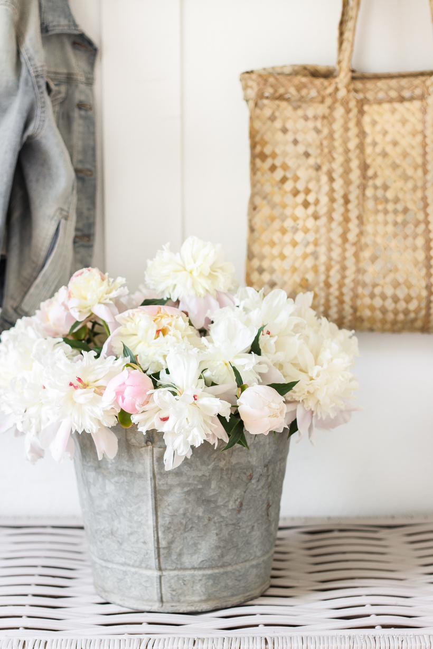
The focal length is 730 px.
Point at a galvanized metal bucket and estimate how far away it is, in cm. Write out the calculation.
Position in the image: (181, 521)
Opposite edges: (85, 521), (276, 521)
Size in pixels = 276 − 85 = 191 px
True size ≈ 23.3 cm
Depth = focal length × true size ÷ size in pixels = 730 × 23.3 ÷ 191 = 89.1 cm
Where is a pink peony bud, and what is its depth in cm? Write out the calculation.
Position in the image: (262, 409)
Opposite edges: (247, 387), (279, 432)
Size in pixels = √((279 − 247)² + (432 − 387)²) = 55 px
True size ≈ 5.9 cm
Depth = focal length × true size ÷ size in pixels = 730 × 5.9 ÷ 55 = 78.3 cm
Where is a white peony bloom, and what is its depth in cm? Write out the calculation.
Position in the image: (320, 364)
Opposite edges: (311, 293), (327, 426)
Size in pixels = √((327 − 311)² + (426 − 293)²) = 134 px
True size ≈ 15.9 cm
Depth = focal length × true size ÷ size in pixels = 730 × 15.9 ÷ 134 = 86.6 cm
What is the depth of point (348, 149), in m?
1.065
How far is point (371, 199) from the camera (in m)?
1.063
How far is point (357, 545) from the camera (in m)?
1.103
